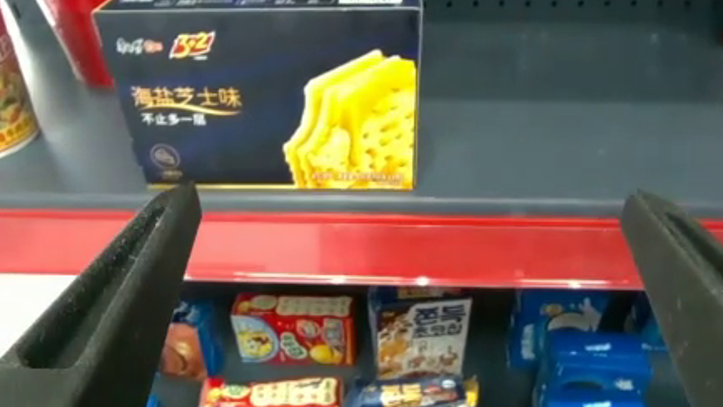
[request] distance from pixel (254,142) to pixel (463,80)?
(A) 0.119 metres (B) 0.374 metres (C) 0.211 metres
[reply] (C)
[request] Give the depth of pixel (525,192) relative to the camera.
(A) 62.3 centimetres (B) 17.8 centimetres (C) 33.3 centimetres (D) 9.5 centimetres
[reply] (C)
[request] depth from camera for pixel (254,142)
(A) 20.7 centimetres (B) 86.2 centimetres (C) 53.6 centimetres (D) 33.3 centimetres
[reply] (D)
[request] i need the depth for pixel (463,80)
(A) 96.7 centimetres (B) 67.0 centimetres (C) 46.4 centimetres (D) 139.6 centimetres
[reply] (C)
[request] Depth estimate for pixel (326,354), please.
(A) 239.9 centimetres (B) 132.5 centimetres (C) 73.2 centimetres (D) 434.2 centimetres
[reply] (C)
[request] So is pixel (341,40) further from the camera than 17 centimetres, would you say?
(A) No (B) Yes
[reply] (B)
